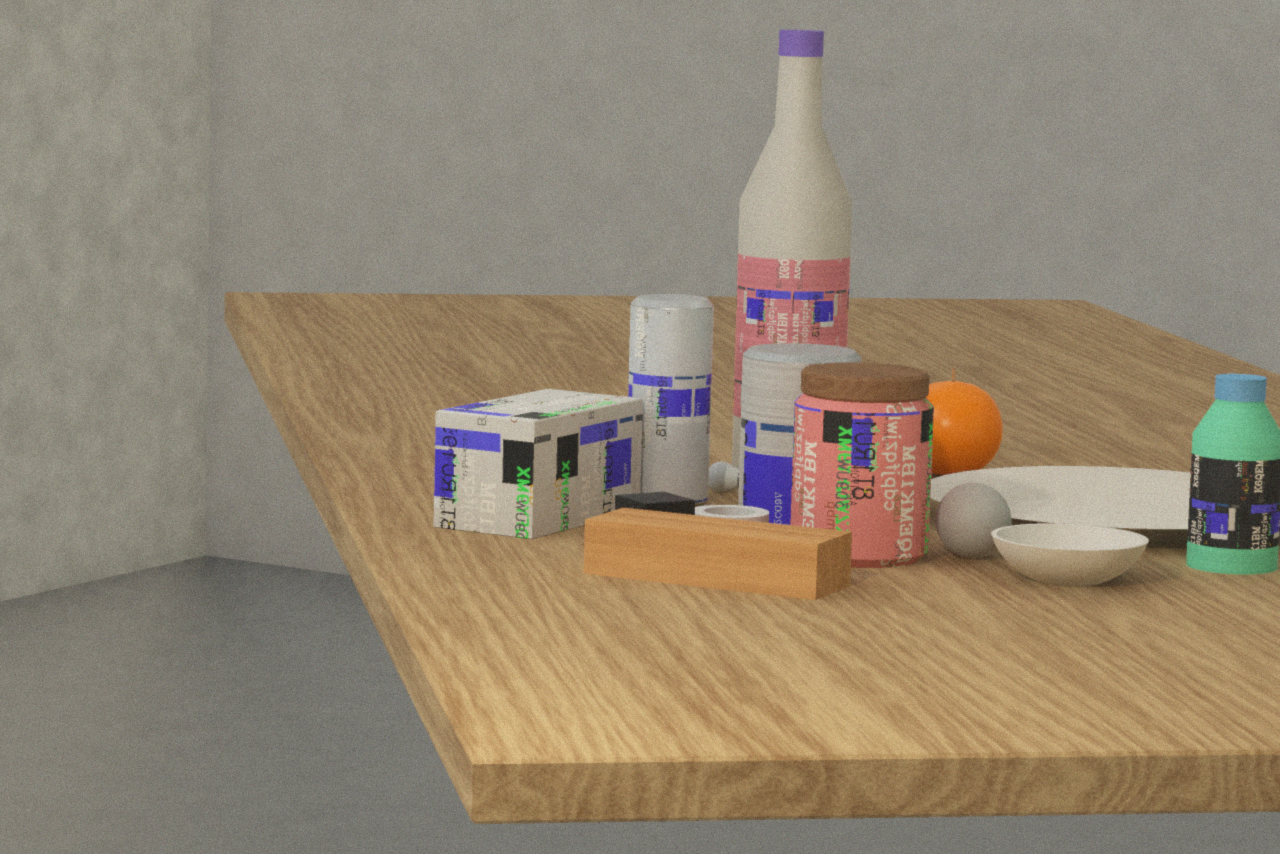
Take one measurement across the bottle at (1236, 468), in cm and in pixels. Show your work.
Actual size ≈ 11.8 cm
Edge pixels: (1231, 573), (1241, 374)
Size in pixels = √((1241 - 1231)² + (573 - 374)²) = 199 px
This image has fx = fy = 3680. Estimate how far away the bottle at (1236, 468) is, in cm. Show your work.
Depth = focal length · actual size / size in pixels = 3680 · 11.8 / 199 = 218.2 cm
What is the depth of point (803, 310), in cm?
246.2
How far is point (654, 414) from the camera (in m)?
2.33
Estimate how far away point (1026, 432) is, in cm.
274.7
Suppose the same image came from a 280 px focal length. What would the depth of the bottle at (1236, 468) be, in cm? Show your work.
Depth = focal length · actual size / size in pixels = 280 · 11.8 / 199 = 16.6 cm
